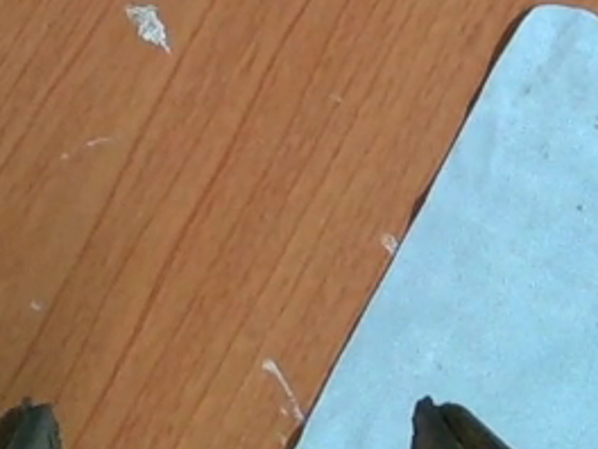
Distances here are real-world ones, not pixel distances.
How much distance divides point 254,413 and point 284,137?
58mm

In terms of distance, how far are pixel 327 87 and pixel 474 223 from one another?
42 mm

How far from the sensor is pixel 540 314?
7.49 inches

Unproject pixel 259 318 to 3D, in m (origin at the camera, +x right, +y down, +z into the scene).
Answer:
(-0.008, 0.019, 0.186)

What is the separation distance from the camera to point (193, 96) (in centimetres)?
19.0

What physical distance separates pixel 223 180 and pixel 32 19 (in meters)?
0.055

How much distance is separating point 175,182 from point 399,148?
48 millimetres

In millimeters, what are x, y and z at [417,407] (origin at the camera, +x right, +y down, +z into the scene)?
(22, 34, 171)

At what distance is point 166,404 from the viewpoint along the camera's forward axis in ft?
0.599

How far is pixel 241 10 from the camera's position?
0.192 meters

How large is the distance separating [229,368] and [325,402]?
0.020 meters

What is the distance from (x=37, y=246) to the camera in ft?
0.603

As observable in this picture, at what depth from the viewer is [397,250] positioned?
189 millimetres

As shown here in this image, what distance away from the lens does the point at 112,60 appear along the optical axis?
18.9 centimetres

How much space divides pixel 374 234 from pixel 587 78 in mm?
58

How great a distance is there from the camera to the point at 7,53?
187 millimetres

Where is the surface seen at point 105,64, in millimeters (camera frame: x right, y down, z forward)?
(-42, -35, 189)

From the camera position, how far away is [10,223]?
184mm
